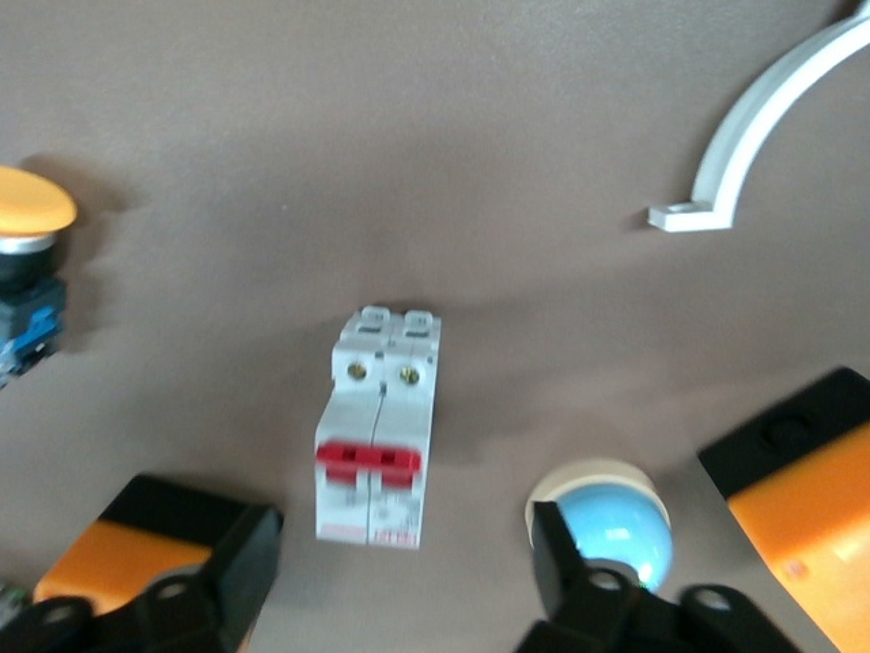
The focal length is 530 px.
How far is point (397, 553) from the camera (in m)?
0.269
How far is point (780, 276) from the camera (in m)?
0.201
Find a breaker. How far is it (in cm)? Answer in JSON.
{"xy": [373, 436], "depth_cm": 16.3}
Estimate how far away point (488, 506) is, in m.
0.254
